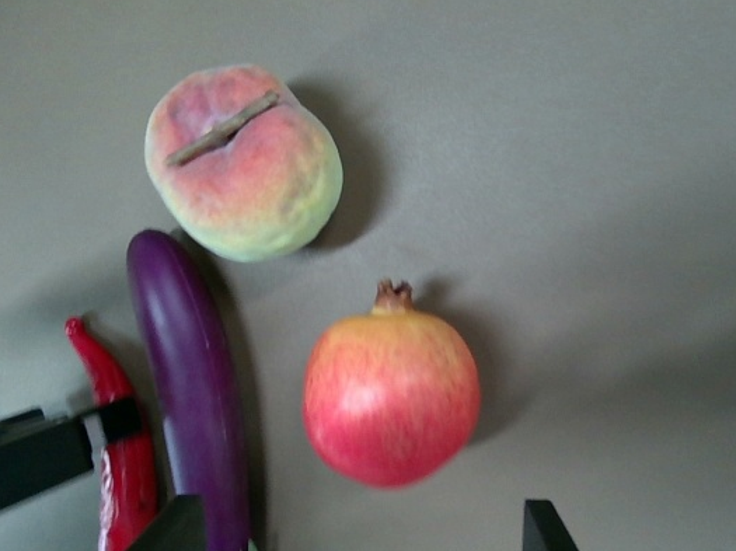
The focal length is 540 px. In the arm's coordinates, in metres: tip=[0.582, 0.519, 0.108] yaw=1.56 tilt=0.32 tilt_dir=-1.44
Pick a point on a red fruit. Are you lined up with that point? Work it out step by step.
Red fruit: at (390, 396)
Going straight down, the gripper lands at: (413, 449)
Offset right in the image ≈ -0.008 m
Offset up in the image ≈ 0.021 m
Image right, in the arm's axes = (cos(yaw), sin(yaw)) = (cos(1.56), sin(1.56)) = (0.011, 1.000)
Image up, in the arm's axes = (-sin(yaw), cos(yaw)) = (-1.000, 0.011)
Move = offset right × image right + offset up × image up = -0.008 × (0.011, 1.000) + 0.021 × (-1.000, 0.011) = (-0.021, -0.008) m
New position = tip + move = (0.582, 0.519) + (-0.021, -0.008) = (0.561, 0.511) m
Distance to move = √((-0.021)² + (-0.008)²) = 0.022 m
Lined up (within 0.02 m)? 0.022 ≥ 0.02, so no
